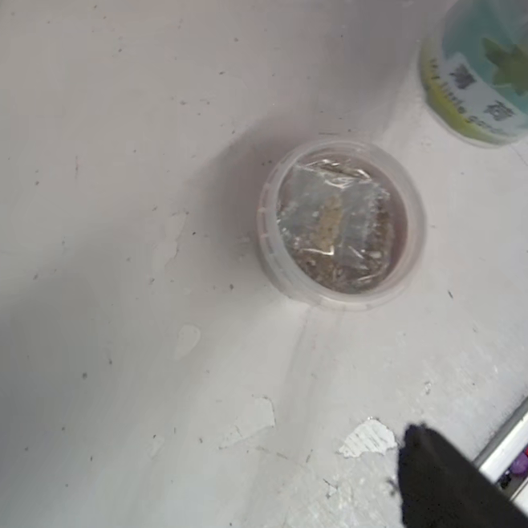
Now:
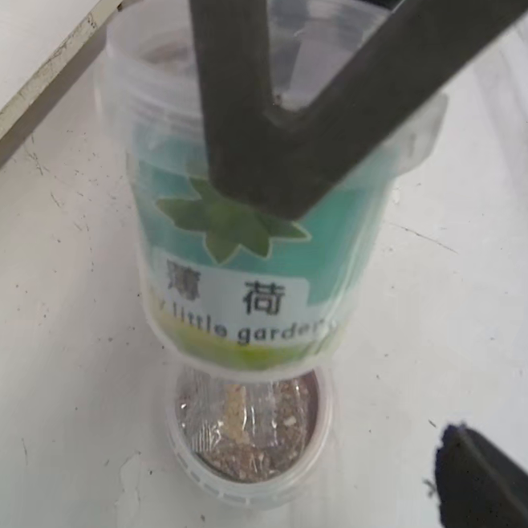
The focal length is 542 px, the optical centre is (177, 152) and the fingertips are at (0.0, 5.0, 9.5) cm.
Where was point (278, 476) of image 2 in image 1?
[346, 293]
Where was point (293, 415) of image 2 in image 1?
[379, 250]
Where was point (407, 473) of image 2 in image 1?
[413, 321]
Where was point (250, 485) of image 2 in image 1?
[320, 287]
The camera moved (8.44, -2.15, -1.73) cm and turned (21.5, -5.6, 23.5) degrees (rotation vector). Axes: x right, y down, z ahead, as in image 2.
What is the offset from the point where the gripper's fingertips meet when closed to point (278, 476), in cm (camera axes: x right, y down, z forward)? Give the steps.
Match in image 1: (346, 293)
Lens distortion: small
Without the rotation = (346, 293) rotated by (-21.5, 5.6, -23.5) degrees = (538, 435)
Shift in x = 538 - 278 = 260 px
Pixels from centre = 538 - 177 = 361 px
Depth = (focal length * move right - pixels from centre * move ahead) / shift = (542 * 8.44 - 361 * (-1.73)) / 260 = (4574.48 - (-624.53)) / 260 = 5199.01 / 260 = 20.0 cm
Right of the camera: about 3.7 cm
Down from the camera: about 11.2 cm
From the fingertips = (right, down, depth) - fingertips = (3.7, 11.2, 20.0) - (0.0, 5.0, 9.5) = (3.7, 6.2, 10.5) cm
Between the fingers? no
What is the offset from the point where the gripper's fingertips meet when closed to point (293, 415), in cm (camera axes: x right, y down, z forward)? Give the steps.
Match in image 1: (379, 250)
Lens distortion: small
Without the rotation = (379, 250) rotated by (-21.5, 5.6, -23.5) degrees = (543, 367)
Shift in x = 543 - 293 = 250 px
Pixels from centre = 543 - 177 = 366 px
Depth = (focal length * move right - pixels from centre * move ahead) / shift = (542 * 8.44 - 366 * (-1.73)) / 250 = (4574.48 - (-633.18)) / 250 = 5207.66 / 250 = 20.8 cm
Right of the camera: about 4.4 cm
Down from the camera: about 9.5 cm
From the fingertips = (right, down, depth) - fingertips = (4.4, 9.5, 20.8) - (0.0, 5.0, 9.5) = (4.4, 4.5, 11.3) cm
Between the fingers? no
